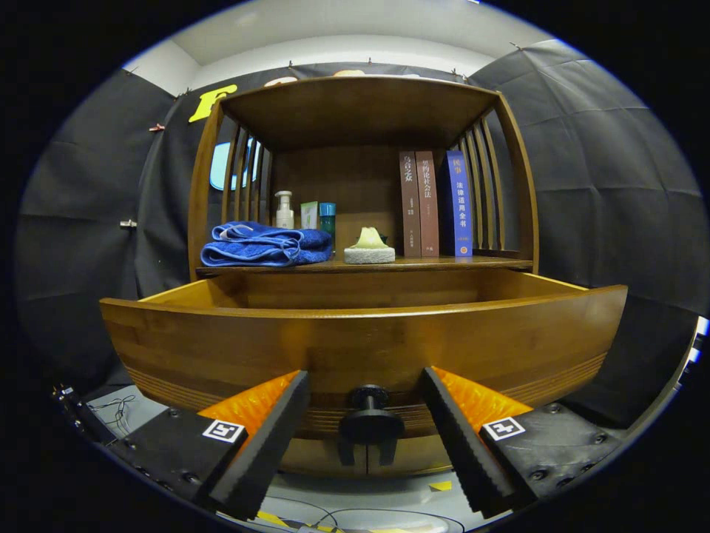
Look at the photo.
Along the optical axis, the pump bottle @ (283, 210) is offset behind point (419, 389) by 41.9 centimeters.
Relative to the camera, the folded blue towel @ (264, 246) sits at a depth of 32.8 centimeters.
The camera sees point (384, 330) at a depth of 13.5 centimeters.
